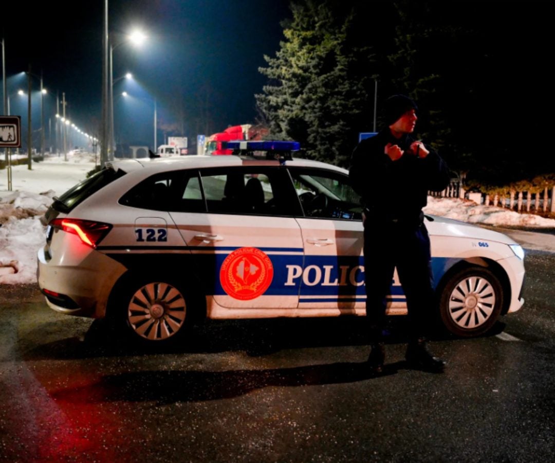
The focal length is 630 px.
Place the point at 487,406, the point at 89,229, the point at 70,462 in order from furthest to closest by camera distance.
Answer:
the point at 89,229, the point at 487,406, the point at 70,462

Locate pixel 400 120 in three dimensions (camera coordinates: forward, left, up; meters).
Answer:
(4.28, -0.84, 0.76)

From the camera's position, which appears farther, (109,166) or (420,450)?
(109,166)

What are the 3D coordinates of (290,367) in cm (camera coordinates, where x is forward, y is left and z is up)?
(460, -10, -99)

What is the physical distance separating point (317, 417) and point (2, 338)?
2.90 metres

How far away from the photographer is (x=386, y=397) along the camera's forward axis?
13.2 feet

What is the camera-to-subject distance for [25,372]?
14.4 ft

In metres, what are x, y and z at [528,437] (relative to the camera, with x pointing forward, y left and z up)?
(3.46, -1.39, -1.14)

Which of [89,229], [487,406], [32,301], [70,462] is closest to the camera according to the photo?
[70,462]

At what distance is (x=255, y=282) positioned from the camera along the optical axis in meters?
4.89

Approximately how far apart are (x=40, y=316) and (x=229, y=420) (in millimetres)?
2945

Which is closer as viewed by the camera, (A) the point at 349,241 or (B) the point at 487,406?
(B) the point at 487,406

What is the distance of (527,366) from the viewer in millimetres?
4688

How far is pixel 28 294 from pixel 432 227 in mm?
4327

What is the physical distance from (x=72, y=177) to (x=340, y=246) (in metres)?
29.6

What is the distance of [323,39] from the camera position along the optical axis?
1192 inches

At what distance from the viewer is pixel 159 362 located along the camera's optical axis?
4.60 m

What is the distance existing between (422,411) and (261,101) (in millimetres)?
31907

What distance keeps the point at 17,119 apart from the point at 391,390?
1253 centimetres

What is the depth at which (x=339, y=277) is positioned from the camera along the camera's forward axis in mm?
5012

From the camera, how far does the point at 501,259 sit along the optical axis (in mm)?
5309

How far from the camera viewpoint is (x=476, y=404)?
3.94 metres
